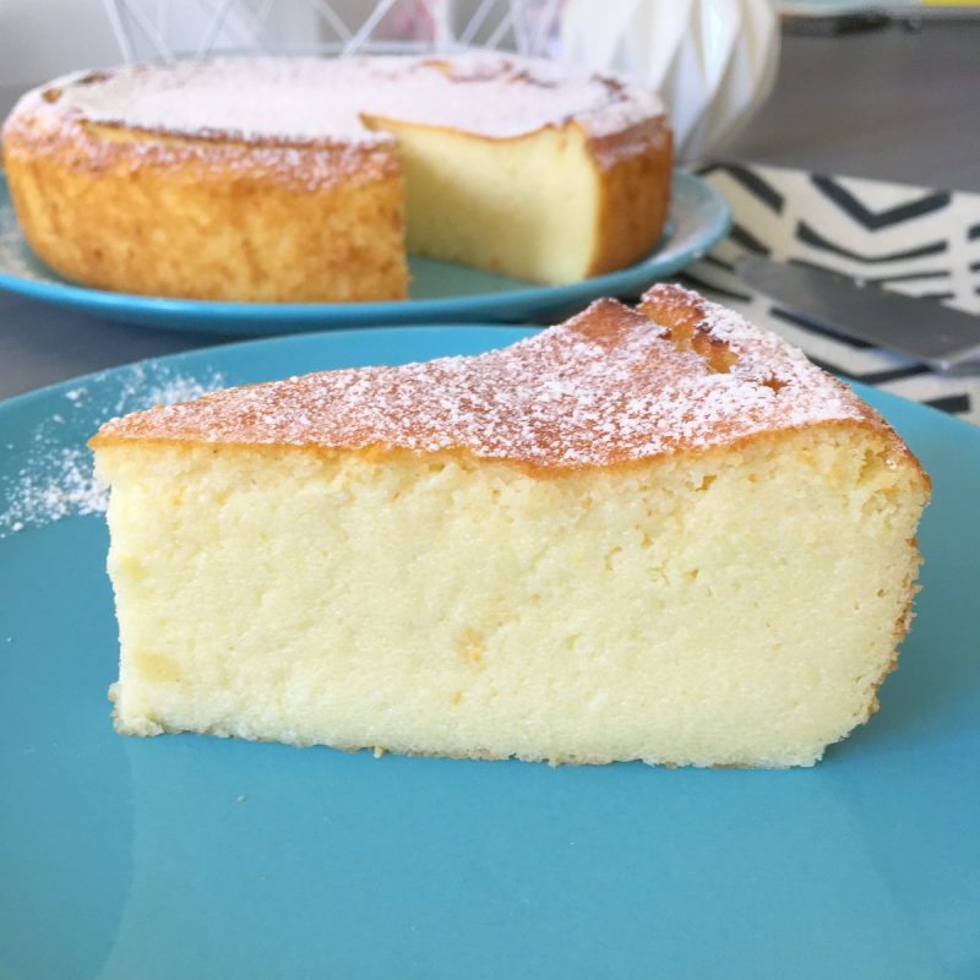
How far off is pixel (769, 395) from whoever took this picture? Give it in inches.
8.8
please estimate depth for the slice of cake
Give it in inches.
8.7
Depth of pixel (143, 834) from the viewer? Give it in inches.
8.2
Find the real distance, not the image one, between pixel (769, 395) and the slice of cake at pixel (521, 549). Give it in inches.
1.5
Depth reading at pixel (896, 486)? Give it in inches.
8.4
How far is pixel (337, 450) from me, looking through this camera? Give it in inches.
8.5
